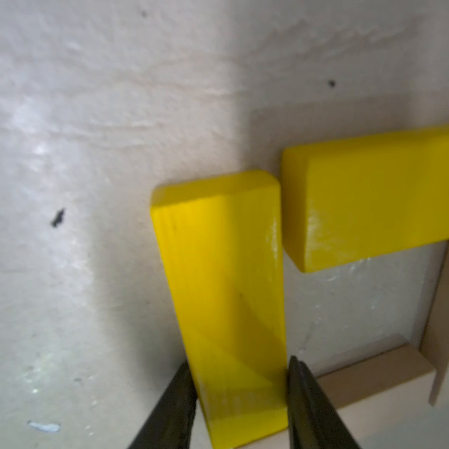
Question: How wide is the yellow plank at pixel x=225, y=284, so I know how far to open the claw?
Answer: around 2.9 cm

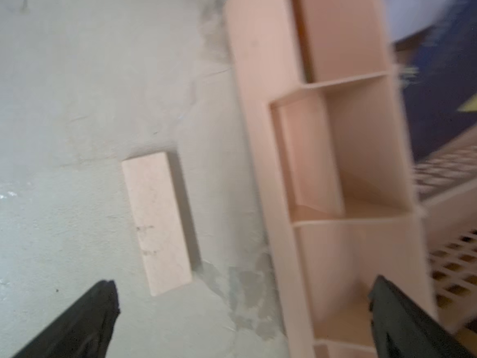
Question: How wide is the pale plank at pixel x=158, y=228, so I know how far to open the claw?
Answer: around 3.0 cm

